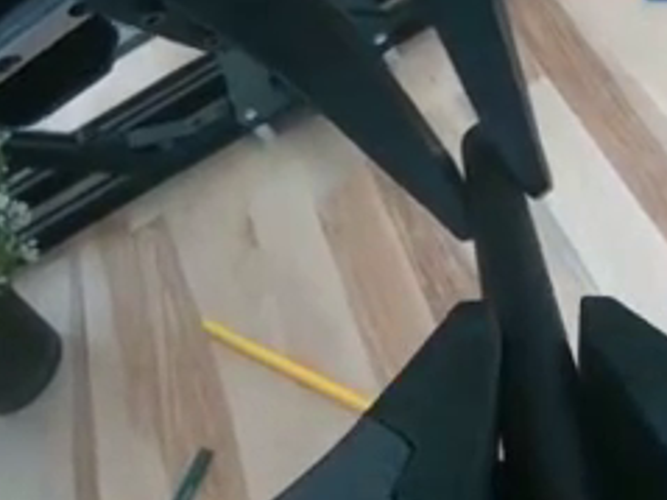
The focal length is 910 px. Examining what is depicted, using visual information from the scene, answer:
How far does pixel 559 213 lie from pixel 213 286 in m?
0.23

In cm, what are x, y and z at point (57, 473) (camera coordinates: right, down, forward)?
(-16.4, 13.3, 58.5)

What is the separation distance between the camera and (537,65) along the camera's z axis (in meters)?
0.58

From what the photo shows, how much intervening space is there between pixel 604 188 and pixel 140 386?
1.014 feet

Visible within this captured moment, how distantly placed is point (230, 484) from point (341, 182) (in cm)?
20.3

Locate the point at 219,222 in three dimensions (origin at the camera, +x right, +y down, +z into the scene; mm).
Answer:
(-77, -21, 643)

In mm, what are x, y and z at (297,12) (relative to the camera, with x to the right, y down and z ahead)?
(-6, -41, 155)

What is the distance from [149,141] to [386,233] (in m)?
0.21

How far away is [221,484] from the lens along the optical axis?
52.2cm

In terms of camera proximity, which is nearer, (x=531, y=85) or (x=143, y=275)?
(x=531, y=85)

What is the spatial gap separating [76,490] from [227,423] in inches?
4.05

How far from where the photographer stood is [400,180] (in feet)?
0.52

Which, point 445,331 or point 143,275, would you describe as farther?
point 143,275

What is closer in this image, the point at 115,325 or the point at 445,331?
the point at 445,331

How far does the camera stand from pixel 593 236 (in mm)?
491

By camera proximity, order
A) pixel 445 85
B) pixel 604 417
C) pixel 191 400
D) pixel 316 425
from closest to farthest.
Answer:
pixel 604 417 < pixel 316 425 < pixel 191 400 < pixel 445 85

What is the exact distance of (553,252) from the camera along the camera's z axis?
19.61 inches

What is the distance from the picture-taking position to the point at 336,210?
594 millimetres

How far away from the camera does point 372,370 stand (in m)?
0.52

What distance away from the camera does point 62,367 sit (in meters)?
0.64

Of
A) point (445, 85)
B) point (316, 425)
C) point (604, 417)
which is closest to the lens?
point (604, 417)

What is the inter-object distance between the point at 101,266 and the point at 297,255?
0.17 meters

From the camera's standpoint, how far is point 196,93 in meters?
0.71
